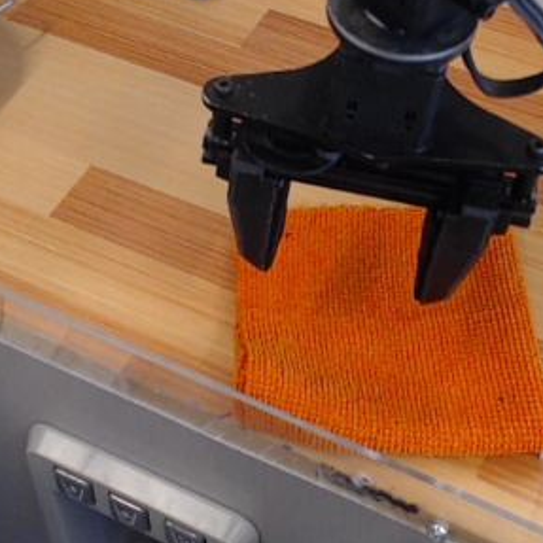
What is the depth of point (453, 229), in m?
0.34
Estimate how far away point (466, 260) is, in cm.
34.8
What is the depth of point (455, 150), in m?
0.33
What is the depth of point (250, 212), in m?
0.35
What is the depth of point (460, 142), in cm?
32.8
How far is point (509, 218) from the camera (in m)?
0.35
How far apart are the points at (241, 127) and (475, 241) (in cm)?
7.7
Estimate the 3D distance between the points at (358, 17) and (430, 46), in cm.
2.0
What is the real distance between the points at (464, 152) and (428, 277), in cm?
5.2
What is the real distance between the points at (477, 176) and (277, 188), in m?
0.06
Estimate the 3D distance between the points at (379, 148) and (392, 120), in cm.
1.2
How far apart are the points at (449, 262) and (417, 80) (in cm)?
7.3
